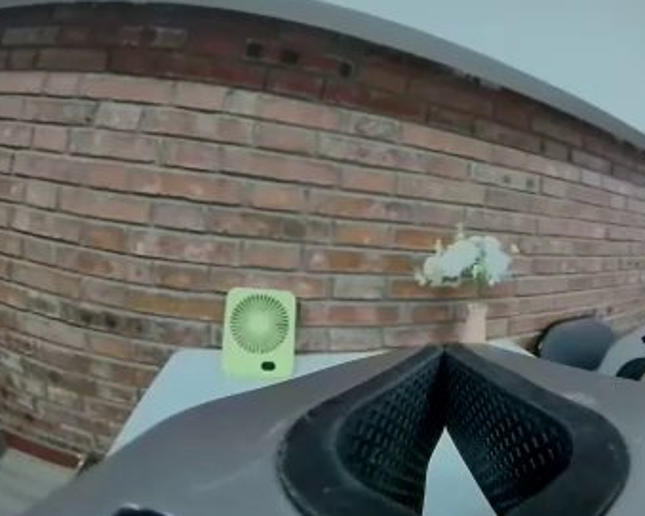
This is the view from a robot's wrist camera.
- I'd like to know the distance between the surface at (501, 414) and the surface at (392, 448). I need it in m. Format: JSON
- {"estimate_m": 0.035}
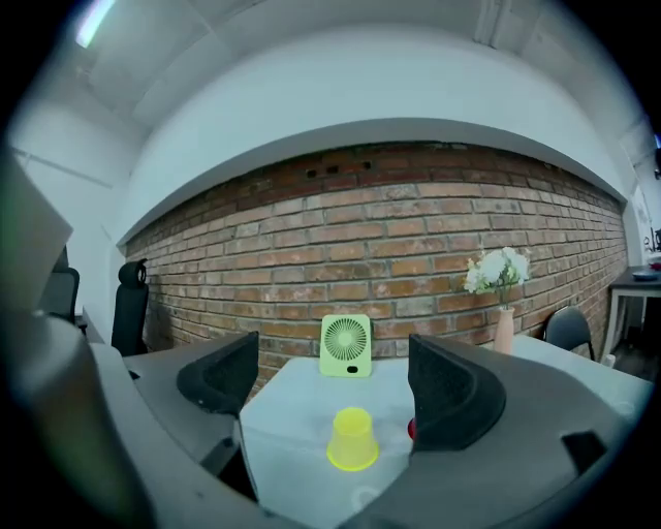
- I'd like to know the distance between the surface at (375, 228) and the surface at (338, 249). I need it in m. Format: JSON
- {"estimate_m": 0.125}
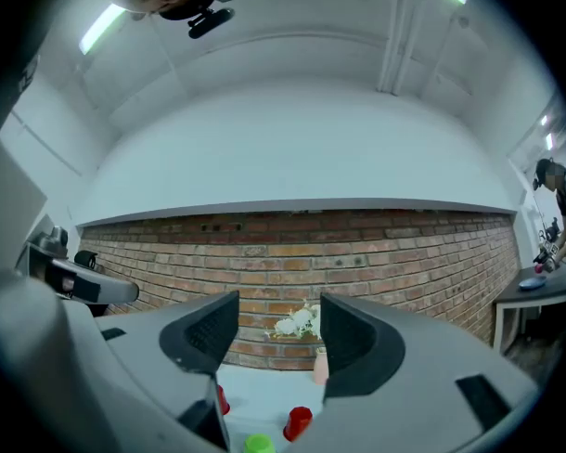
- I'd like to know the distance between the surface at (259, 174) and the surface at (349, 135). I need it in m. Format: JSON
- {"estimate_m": 0.521}
